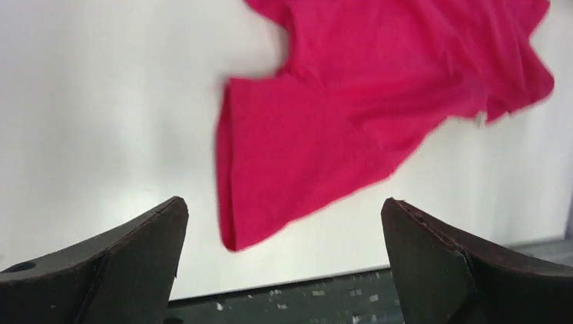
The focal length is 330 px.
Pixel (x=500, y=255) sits 3.1 in from the camera.
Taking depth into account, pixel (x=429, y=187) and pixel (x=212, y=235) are 11.0 in apart.
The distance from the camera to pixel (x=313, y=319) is 14.0 in.
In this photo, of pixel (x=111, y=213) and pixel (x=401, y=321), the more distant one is pixel (x=401, y=321).
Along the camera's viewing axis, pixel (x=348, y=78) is 12.8 in out.
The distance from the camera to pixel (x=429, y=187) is 16.4 in.
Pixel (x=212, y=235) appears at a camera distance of 11.2 in.
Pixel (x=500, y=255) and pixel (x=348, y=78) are 10.5 in apart.
